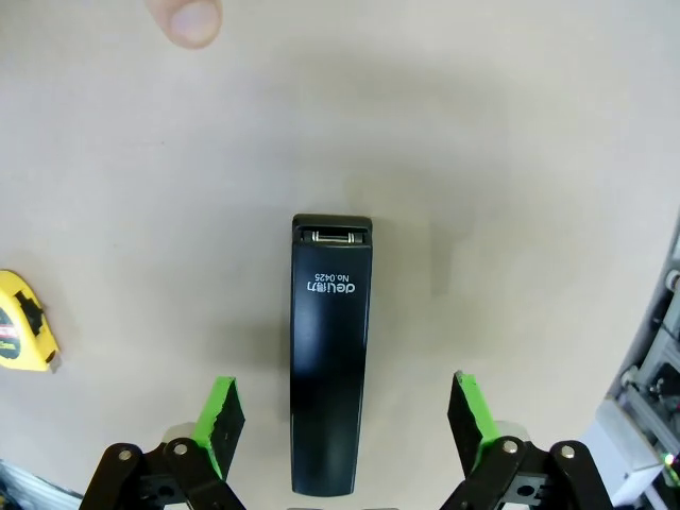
### Please tell me the depth of the black stapler near [330, 352] as seen from the camera. I need it in cm.
13.4 centimeters

### what is distance of the surface at [574, 384] to the camera
I need it in cm.
20.3 centimeters

### Camera-to-surface at [215, 300] range, in cm?
17.2 centimeters

### Judge whether the surface at [454, 26] lies more than 9.8 centimeters away from the camera. Yes or no?
yes

